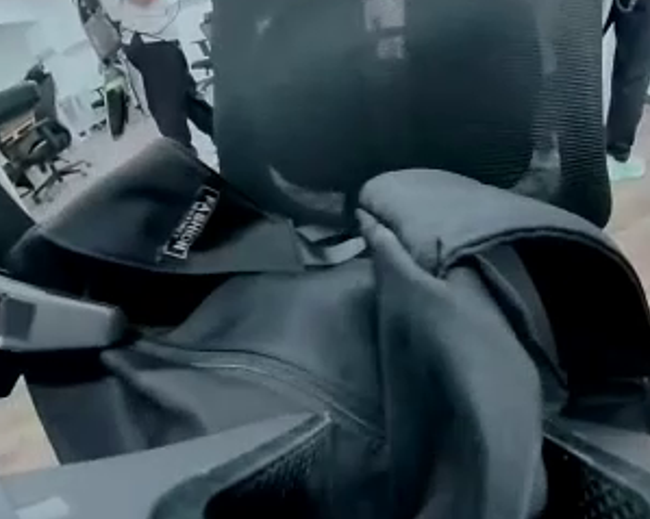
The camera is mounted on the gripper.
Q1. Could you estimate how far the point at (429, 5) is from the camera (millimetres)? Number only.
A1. 253

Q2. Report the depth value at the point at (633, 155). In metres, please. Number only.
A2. 1.083

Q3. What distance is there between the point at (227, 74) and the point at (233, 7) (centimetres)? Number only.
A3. 8.4

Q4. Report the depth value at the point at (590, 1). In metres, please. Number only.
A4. 0.179

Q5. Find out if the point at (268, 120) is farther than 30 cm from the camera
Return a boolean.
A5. True

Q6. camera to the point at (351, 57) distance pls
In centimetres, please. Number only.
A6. 30.7

